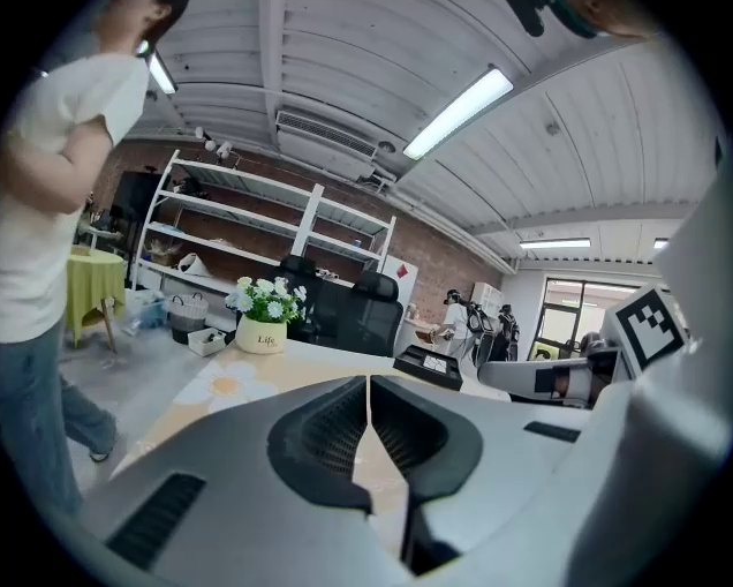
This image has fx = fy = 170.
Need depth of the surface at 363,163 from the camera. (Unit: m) 1.90
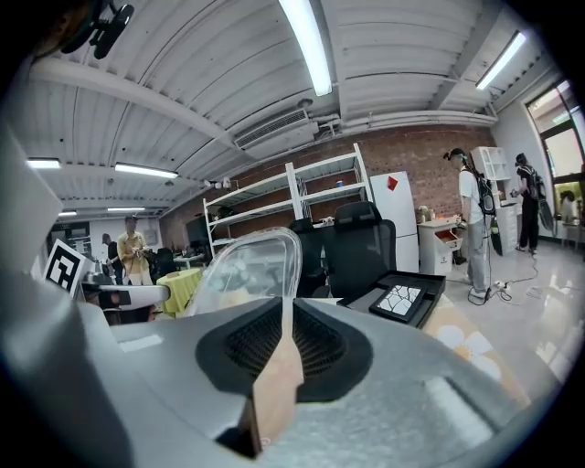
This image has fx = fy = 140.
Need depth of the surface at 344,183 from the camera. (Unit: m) 2.21
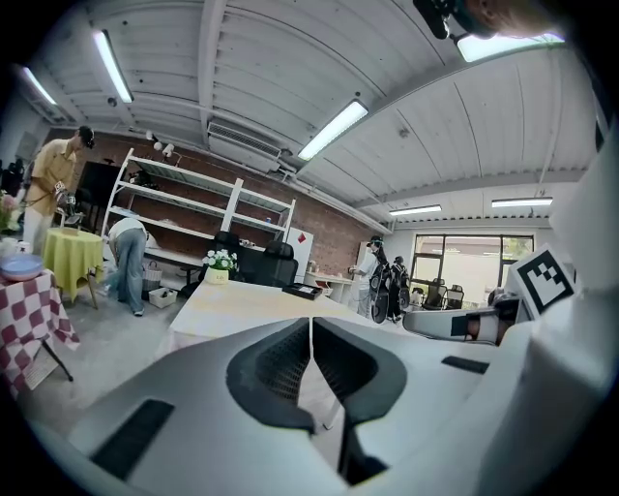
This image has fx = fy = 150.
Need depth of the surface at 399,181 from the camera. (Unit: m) 2.46
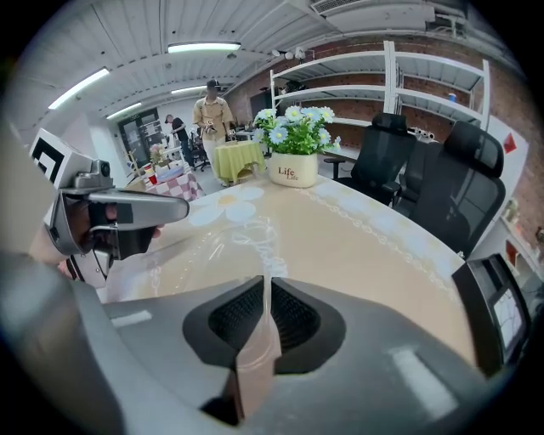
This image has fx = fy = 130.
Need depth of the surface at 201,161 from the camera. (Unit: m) 3.52
